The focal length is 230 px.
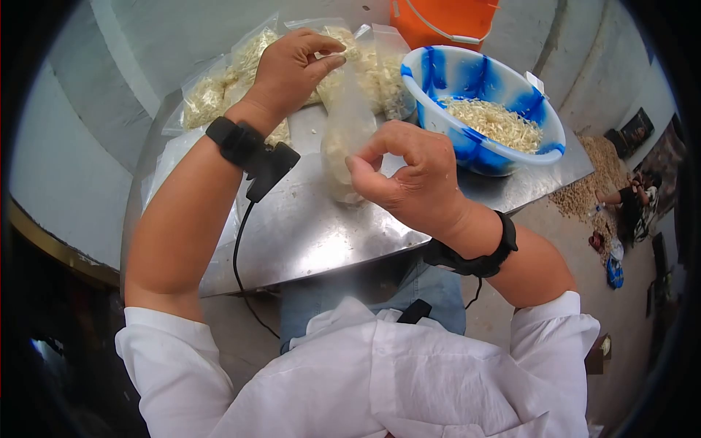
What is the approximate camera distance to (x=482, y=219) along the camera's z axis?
0.568 ft

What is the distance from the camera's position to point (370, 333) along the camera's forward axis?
0.252m

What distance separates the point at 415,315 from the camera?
14.02 inches

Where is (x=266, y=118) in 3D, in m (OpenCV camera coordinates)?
(-0.077, -0.086, 0.181)

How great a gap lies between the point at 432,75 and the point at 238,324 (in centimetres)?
126.0

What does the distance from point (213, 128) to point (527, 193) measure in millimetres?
547

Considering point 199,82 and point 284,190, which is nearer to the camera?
point 284,190

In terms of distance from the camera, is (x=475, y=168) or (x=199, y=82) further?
(x=199, y=82)

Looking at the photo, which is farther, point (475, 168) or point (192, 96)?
point (192, 96)

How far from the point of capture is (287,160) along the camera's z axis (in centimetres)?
22.8

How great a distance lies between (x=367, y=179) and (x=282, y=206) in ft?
0.796

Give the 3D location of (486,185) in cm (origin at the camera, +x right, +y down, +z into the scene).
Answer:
(27.1, -5.6, 38.9)

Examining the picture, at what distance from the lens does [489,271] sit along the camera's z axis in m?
0.188

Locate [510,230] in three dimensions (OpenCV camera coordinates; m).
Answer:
(0.148, 0.016, 0.170)

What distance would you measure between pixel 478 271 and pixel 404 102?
0.359 m

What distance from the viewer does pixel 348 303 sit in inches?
17.57

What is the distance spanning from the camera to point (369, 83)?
1.389ft

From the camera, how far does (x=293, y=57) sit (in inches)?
6.39

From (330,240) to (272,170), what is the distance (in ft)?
0.519

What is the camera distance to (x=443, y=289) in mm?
454

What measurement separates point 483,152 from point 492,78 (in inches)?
12.26
